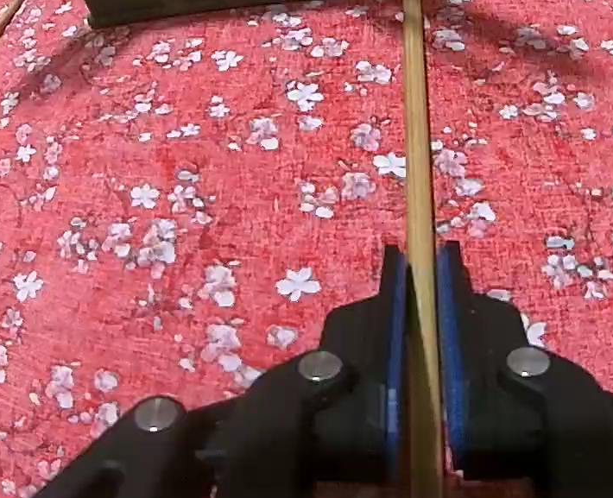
The distance from the camera to the surface at <608, 149> is 13.6 cm.
Measured from the camera, the closer of the surface at <437, 42> and the surface at <300, 280> is the surface at <300, 280>.
By my estimate, the surface at <443, 158> is 14.8 cm from the camera.
In the real scene, the surface at <604, 4> and the surface at <143, 329> are separated by 19.7 cm, point to point.
The z-distance from the camera to the surface at <48, 374> is 14.3 cm.
The Euclidean distance from the surface at <443, 158> to the surface at <48, 374> measures 13.5 cm.
The estimated depth of the surface at <143, 329> from the camera is 14.3 cm.
